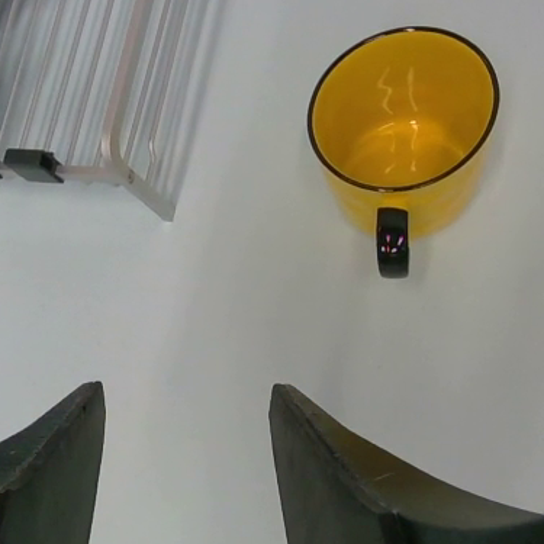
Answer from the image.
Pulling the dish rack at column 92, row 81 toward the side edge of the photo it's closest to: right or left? left
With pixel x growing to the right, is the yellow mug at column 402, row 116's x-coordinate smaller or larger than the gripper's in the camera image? larger
